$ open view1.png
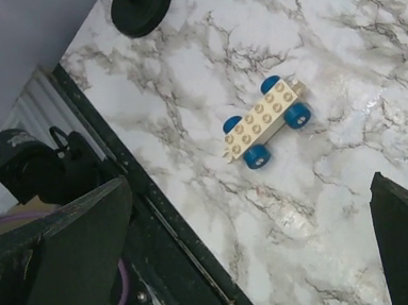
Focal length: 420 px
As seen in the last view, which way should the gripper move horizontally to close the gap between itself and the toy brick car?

Right

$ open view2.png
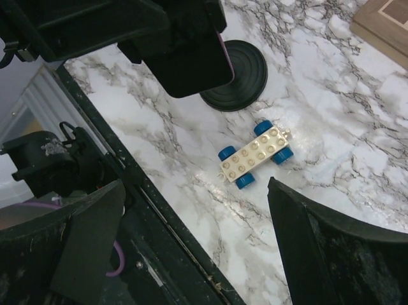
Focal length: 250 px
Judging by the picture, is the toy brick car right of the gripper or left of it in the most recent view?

Right

